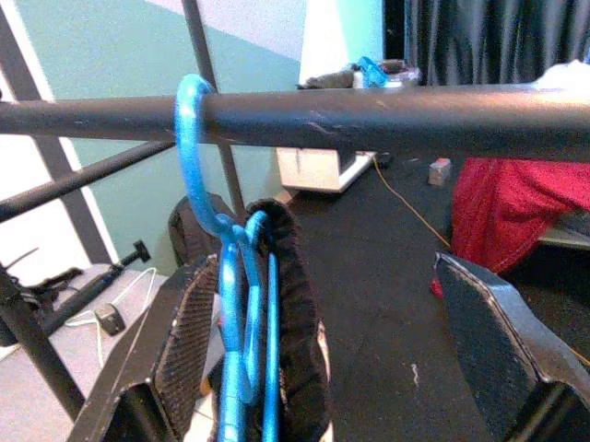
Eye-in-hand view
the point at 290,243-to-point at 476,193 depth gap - 1062 mm
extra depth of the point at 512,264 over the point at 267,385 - 975 mm
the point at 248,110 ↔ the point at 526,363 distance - 121 mm
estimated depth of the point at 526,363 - 71 mm
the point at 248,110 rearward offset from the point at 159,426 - 76 mm
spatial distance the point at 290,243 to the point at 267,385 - 58 mm
